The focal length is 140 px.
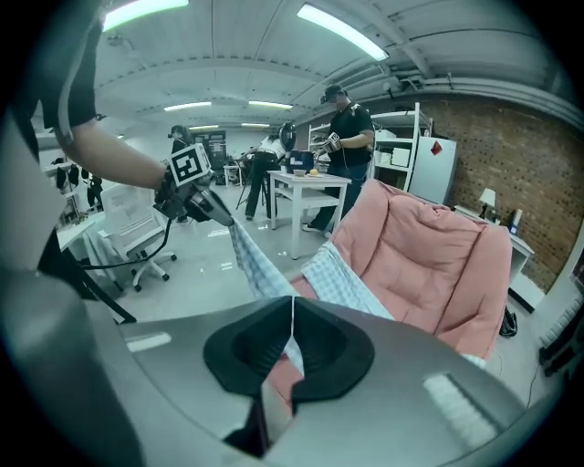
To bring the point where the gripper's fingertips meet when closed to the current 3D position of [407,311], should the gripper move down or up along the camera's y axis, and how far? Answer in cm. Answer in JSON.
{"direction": "down", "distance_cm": 24.5}

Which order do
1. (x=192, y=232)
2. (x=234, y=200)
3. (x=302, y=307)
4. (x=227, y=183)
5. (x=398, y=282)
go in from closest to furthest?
(x=302, y=307)
(x=398, y=282)
(x=192, y=232)
(x=234, y=200)
(x=227, y=183)

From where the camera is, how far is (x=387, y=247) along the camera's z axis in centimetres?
48.1

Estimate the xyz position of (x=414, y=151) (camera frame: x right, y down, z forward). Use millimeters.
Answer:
(1622, -1063, 1379)

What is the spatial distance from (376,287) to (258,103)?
4504 millimetres

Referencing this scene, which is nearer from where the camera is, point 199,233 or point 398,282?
point 398,282

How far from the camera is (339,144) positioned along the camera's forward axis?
1111mm

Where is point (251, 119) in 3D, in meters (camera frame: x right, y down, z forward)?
(-1.790, -4.440, 4.508)

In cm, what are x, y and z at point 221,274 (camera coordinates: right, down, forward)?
(-67.7, 40.5, 112.6)

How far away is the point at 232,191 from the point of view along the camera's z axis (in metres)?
3.768

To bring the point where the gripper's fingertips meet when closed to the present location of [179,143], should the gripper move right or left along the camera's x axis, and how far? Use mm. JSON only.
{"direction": "left", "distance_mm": 232}

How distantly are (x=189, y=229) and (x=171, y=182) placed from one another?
2.096 m

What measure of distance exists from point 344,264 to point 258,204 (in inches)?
104.23

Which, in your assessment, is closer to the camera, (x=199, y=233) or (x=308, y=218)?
(x=199, y=233)

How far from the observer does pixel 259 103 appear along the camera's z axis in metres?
2.832

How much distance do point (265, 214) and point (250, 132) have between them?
186.29 inches

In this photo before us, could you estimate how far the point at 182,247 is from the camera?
4.558 ft

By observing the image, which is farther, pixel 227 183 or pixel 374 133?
pixel 227 183

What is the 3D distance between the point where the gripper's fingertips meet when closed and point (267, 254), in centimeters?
136.0

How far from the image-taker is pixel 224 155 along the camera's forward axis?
4.726m

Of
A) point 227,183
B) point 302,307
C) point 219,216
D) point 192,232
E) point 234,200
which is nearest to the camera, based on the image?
point 302,307

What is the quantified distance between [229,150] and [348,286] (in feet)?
20.309

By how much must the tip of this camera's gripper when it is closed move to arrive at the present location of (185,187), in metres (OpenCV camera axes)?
(-0.206, -0.134, 0.112)

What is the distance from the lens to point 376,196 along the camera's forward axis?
498mm

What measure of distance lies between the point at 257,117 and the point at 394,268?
21.223ft

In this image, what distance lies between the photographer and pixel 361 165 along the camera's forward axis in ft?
4.083

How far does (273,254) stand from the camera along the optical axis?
1438 millimetres
